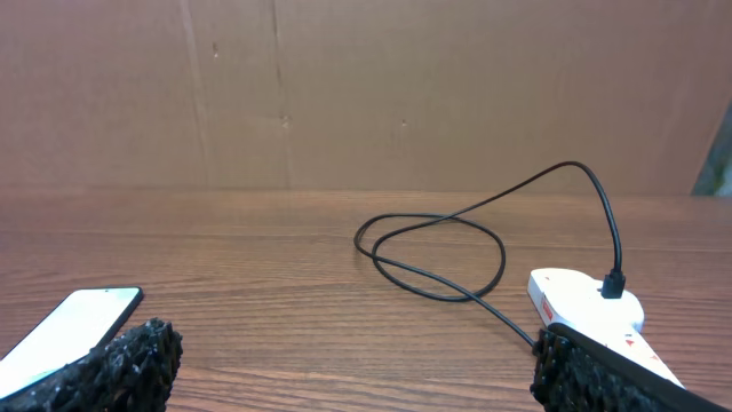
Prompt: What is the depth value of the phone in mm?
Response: 353

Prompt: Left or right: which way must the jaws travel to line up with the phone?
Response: left

